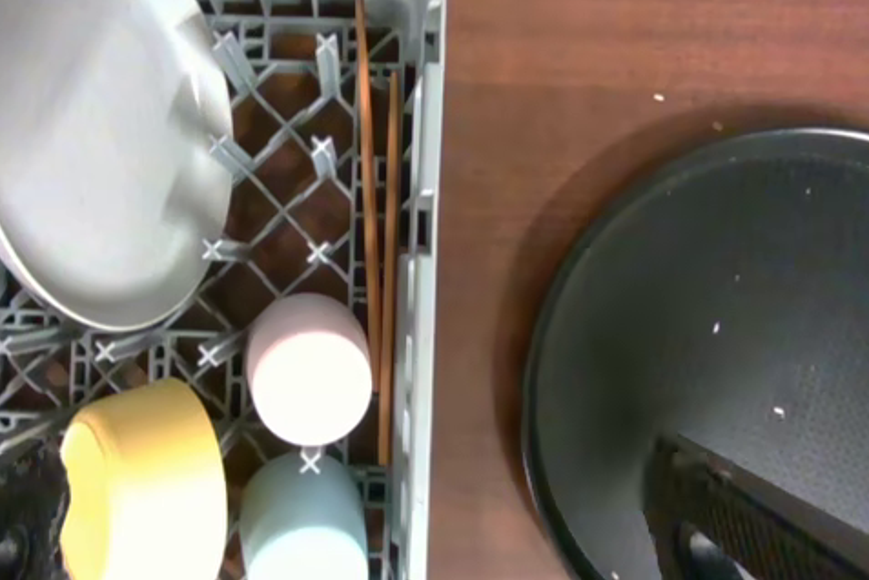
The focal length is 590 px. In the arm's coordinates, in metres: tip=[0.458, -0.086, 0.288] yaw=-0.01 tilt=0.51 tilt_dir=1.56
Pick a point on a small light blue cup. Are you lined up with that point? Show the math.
Small light blue cup: pixel (305, 520)
Where the gripper would land: (355, 349)
Offset right in the picture ≈ -0.024 m
Offset up in the picture ≈ -0.083 m
Picture right, in the arm's axes = (cos(yaw), sin(yaw)) = (cos(-0.01), sin(-0.01)) = (1.000, -0.010)
Picture up, in the arm's axes = (-sin(yaw), cos(yaw)) = (0.010, 1.000)
Move = offset right × picture right + offset up × picture up = -0.024 × (1.000, -0.010) + (-0.083) × (0.010, 1.000) = (-0.025, -0.083) m
Target = tip + move = (0.458, -0.086) + (-0.025, -0.083) = (0.433, -0.169) m
Distance to move = √((-0.025)² + (-0.083)²) = 0.087 m
Lined up (within 0.02 m)? 0.087 ≥ 0.02, so no
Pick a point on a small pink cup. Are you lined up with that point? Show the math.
Small pink cup: pixel (308, 365)
Where the gripper would land: (355, 349)
Offset right in the picture ≈ -0.022 m
Offset up in the picture ≈ -0.007 m
Picture right, in the arm's axes = (cos(yaw), sin(yaw)) = (cos(-0.01), sin(-0.01)) = (1.000, -0.010)
Picture up, in the arm's axes = (-sin(yaw), cos(yaw)) = (0.010, 1.000)
Move = offset right × picture right + offset up × picture up = -0.022 × (1.000, -0.010) + (-0.007) × (0.010, 1.000) = (-0.022, -0.007) m
Target = tip + move = (0.458, -0.086) + (-0.022, -0.007) = (0.436, -0.093) m
Distance to move = √((-0.022)² + (-0.007)²) = 0.023 m
Lined up (within 0.02 m)? 0.023 ≥ 0.02, so no
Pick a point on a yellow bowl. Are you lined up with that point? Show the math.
Yellow bowl: pixel (148, 493)
Where the gripper would land: (355, 349)
Offset right in the picture ≈ -0.094 m
Offset up in the picture ≈ -0.065 m
Picture right, in the arm's axes = (cos(yaw), sin(yaw)) = (cos(-0.01), sin(-0.01)) = (1.000, -0.010)
Picture up, in the arm's axes = (-sin(yaw), cos(yaw)) = (0.010, 1.000)
Move = offset right × picture right + offset up × picture up = -0.094 × (1.000, -0.010) + (-0.065) × (0.010, 1.000) = (-0.095, -0.064) m
Target = tip + move = (0.458, -0.086) + (-0.095, -0.064) = (0.363, -0.150) m
Distance to move = √((-0.095)² + (-0.064)²) = 0.115 m
Lined up (within 0.02 m)? 0.115 ≥ 0.02, so no
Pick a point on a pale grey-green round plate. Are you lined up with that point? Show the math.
Pale grey-green round plate: pixel (86, 128)
Where the gripper would land: (355, 349)
Offset right in the picture ≈ -0.127 m
Offset up in the picture ≈ 0.104 m
Picture right, in the arm's axes = (cos(yaw), sin(yaw)) = (cos(-0.01), sin(-0.01)) = (1.000, -0.010)
Picture up, in the arm's axes = (-sin(yaw), cos(yaw)) = (0.010, 1.000)
Move = offset right × picture right + offset up × picture up = -0.127 × (1.000, -0.010) + 0.104 × (0.010, 1.000) = (-0.126, 0.105) m
Target = tip + move = (0.458, -0.086) + (-0.126, 0.105) = (0.332, 0.019) m
Distance to move = √((-0.126)² + 0.105²) = 0.164 m
Lined up (within 0.02 m)? 0.164 ≥ 0.02, so no
